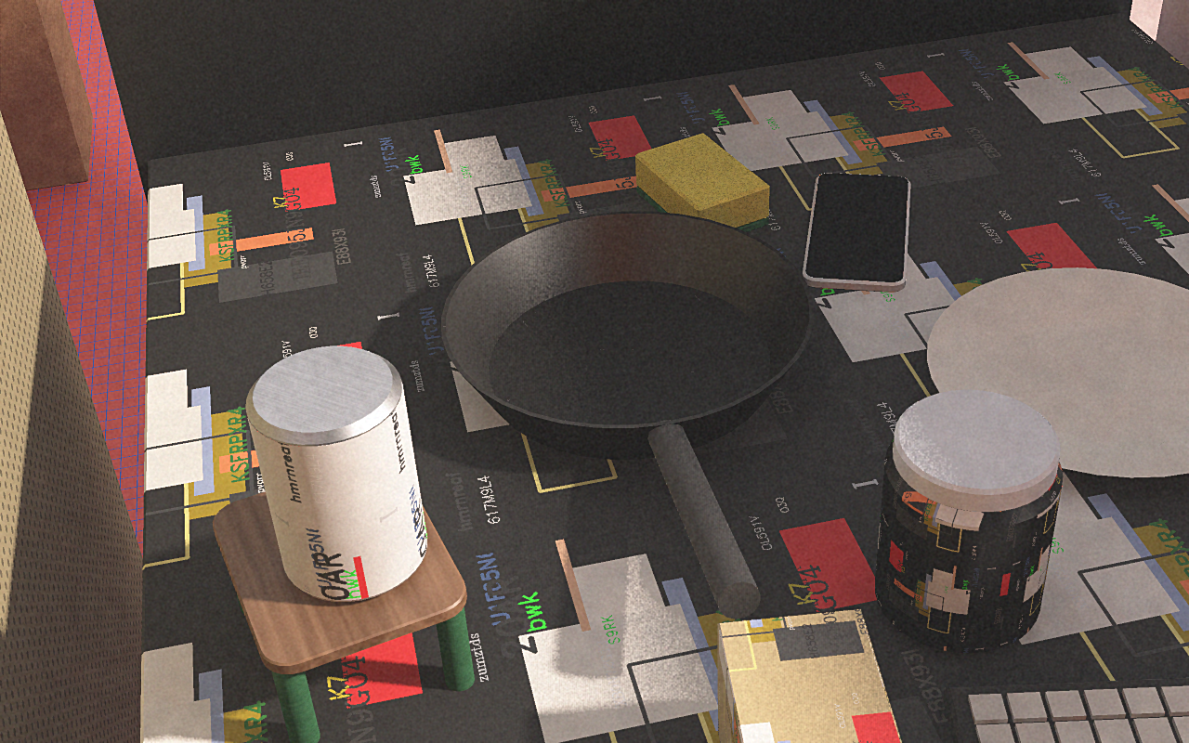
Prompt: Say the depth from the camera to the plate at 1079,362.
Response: Approx. 99.7 centimetres

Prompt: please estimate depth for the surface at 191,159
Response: Approx. 128.0 centimetres

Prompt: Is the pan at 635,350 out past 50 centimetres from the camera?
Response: Yep

